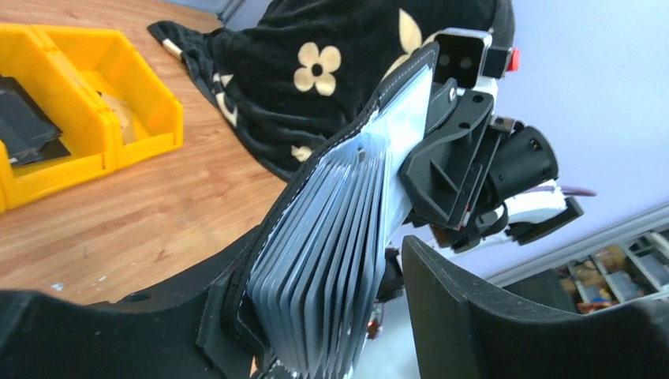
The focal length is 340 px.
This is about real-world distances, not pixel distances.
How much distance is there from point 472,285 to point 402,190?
0.347ft

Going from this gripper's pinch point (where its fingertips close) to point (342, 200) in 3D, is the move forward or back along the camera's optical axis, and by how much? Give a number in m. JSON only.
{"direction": "back", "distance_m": 0.035}

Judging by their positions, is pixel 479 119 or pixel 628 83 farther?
pixel 628 83

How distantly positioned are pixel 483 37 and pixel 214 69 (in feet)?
1.954

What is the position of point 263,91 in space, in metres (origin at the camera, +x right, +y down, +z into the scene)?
(-0.153, -0.204, 0.681)

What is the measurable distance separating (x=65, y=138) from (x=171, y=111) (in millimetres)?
136

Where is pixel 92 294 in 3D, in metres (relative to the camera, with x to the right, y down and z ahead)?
(-0.272, 0.111, 0.369)

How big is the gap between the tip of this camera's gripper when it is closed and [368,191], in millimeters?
38

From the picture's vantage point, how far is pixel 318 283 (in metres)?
0.099

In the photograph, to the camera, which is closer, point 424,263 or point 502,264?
point 424,263

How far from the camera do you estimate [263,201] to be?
66.3 cm

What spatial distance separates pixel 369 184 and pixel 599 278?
526.1 centimetres

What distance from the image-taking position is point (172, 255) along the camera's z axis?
0.464 meters

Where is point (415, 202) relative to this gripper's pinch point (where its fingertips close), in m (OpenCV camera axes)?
(0.045, -0.013, 0.052)

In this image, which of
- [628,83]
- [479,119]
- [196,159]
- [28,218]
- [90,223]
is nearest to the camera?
[479,119]

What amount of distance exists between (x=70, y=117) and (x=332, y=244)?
45.6 cm

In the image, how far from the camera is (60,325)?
39 millimetres

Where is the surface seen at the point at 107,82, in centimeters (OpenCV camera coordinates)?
(-35.8, -17.0, 51.8)

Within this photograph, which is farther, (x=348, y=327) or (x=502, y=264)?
(x=502, y=264)

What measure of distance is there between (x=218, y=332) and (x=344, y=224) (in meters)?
0.048

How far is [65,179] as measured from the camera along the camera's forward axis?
14.76 inches

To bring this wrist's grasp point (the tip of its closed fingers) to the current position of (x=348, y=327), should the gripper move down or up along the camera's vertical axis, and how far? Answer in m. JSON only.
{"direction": "down", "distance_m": 0.023}

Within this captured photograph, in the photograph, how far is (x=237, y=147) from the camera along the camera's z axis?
0.687 m

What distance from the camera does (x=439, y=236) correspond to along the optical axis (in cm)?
38.4

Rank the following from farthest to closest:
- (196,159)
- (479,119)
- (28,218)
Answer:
(196,159) > (28,218) > (479,119)

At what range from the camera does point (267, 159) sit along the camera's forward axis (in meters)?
0.720

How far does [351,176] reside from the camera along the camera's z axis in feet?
0.394
